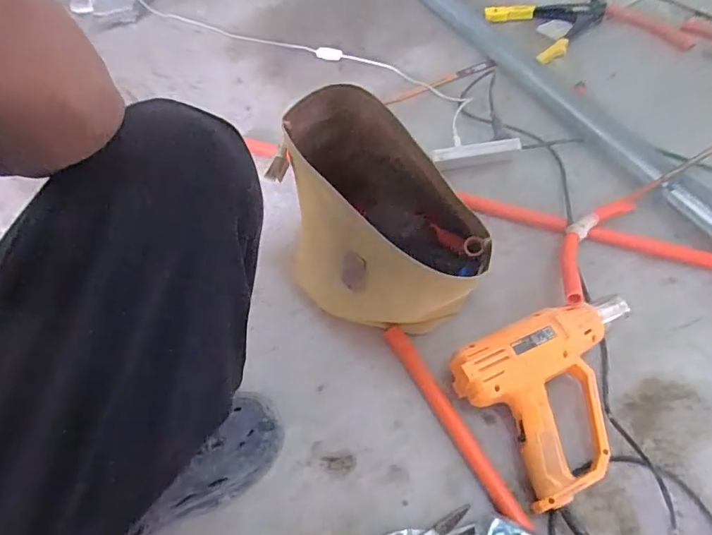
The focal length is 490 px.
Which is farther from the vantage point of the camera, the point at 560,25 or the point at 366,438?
the point at 560,25

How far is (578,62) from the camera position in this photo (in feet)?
3.387

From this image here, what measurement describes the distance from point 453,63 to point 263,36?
452 millimetres

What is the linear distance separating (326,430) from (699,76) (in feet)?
3.507

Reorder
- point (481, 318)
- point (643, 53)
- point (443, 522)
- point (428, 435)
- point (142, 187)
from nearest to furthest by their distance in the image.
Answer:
point (142, 187)
point (443, 522)
point (428, 435)
point (481, 318)
point (643, 53)

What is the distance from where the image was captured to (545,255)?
731 millimetres

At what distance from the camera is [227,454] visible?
0.526m

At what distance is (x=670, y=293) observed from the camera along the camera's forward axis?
0.686m

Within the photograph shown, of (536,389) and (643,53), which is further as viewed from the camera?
(643,53)

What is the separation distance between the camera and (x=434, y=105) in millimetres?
1001

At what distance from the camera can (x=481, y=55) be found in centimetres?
106.4

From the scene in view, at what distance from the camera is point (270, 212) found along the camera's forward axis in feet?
2.698

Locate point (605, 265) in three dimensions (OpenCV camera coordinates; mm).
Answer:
(365, -4, 716)

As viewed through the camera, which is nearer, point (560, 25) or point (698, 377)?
point (698, 377)

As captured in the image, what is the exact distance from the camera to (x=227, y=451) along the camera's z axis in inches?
20.94

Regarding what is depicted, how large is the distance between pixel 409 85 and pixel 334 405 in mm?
703

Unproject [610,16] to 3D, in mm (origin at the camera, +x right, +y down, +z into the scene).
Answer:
(588, -578, 1131)

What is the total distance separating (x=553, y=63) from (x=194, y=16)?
0.876 m

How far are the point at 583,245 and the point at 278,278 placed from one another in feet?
1.488

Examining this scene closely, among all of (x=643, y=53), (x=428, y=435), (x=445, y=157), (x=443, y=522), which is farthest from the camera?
(x=643, y=53)

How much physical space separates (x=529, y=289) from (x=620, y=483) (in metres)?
0.265

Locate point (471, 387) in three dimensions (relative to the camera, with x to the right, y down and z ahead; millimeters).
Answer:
(132, 137, 557)

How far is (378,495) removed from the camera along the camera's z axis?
1.773 ft
